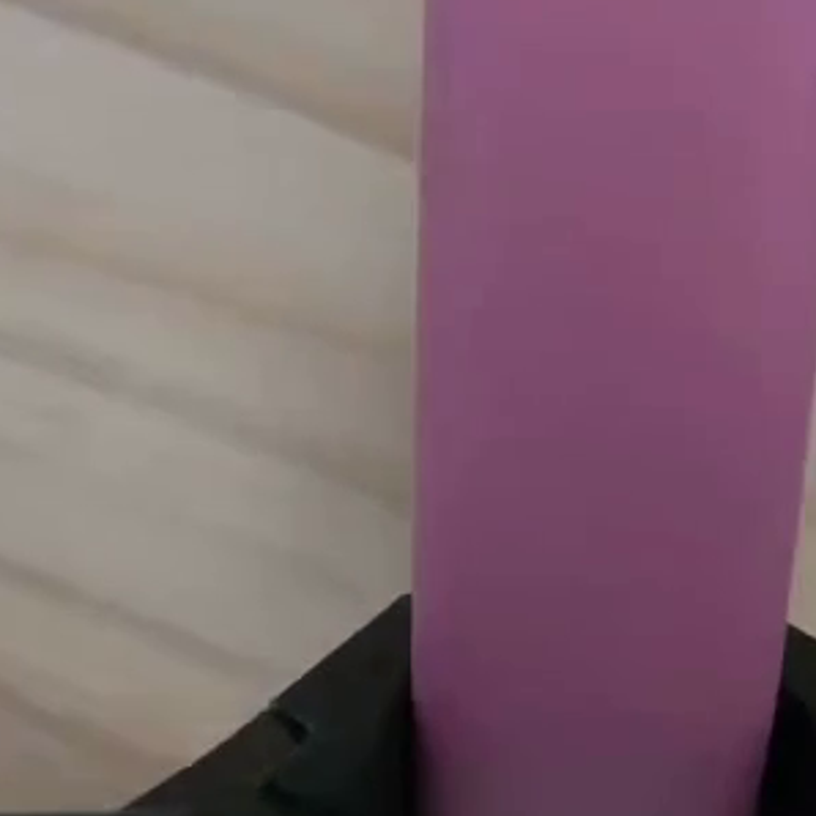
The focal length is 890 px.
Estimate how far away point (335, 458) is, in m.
0.159
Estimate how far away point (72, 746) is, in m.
0.171
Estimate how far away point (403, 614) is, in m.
0.097
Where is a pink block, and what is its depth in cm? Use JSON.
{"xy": [622, 390], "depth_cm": 6.6}
